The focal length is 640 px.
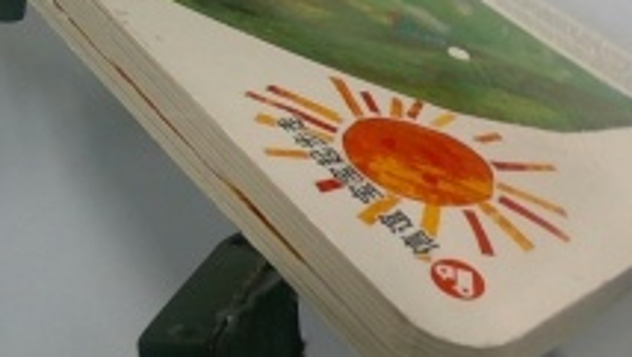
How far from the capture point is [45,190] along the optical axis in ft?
0.67

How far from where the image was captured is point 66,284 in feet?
0.59

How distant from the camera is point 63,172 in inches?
8.09

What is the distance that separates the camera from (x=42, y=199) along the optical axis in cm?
20.1

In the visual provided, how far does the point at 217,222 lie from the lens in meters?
0.18

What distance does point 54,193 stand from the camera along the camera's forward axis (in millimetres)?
201

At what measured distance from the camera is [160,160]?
0.653 ft

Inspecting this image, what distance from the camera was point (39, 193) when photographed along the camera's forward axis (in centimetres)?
20.2
